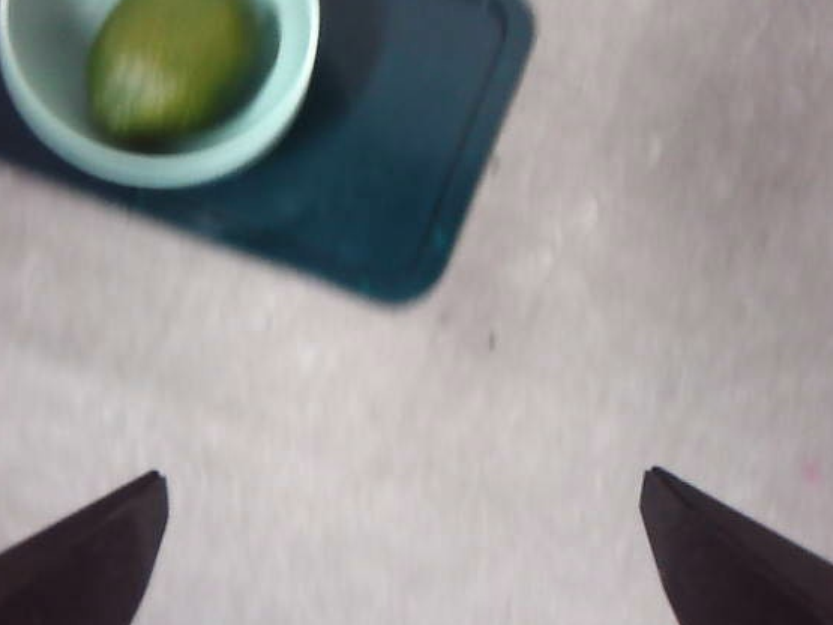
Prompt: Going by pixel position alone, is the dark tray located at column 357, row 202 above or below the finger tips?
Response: above

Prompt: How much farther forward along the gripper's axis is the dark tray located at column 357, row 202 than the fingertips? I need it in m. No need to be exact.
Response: about 0.21 m

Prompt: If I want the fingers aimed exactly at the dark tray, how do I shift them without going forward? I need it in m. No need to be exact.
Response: 0.02 m left, 0.01 m up

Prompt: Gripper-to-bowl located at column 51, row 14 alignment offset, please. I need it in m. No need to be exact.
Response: 0.14 m left, 0.09 m up

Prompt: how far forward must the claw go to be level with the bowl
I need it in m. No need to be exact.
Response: about 0.20 m

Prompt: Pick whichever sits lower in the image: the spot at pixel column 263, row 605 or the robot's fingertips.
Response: the spot at pixel column 263, row 605

